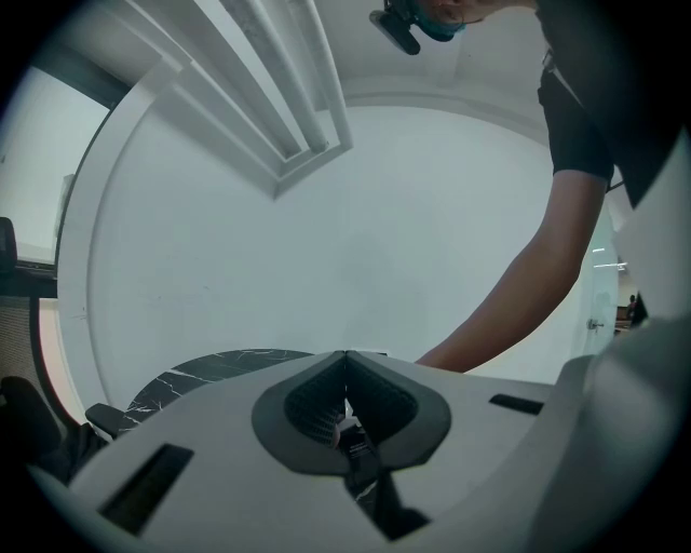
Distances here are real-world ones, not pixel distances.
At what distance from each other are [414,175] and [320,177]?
603 mm

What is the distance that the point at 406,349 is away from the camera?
32.55 inches

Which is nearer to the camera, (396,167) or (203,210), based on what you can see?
(203,210)

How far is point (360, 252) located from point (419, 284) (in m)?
0.373

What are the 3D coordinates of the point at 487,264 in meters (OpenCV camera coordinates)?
(0.797, -0.061, 0.744)

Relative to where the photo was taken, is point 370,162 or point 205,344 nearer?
point 205,344

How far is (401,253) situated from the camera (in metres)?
0.860

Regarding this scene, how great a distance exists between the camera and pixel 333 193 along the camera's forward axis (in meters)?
0.960

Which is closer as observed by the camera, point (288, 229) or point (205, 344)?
point (205, 344)

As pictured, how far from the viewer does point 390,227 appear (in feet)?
2.878

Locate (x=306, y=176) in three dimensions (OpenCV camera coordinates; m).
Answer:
(-0.275, -0.685, 1.015)

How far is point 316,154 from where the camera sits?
1009 millimetres

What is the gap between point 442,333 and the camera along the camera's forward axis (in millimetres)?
789

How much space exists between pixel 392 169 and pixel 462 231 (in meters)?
0.564

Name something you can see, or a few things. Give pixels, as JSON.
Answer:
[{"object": "long ceiling light", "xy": [286, 97]}]

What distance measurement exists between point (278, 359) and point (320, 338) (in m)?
0.339

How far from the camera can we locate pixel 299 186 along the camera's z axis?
3.349ft

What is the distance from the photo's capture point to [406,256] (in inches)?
33.58
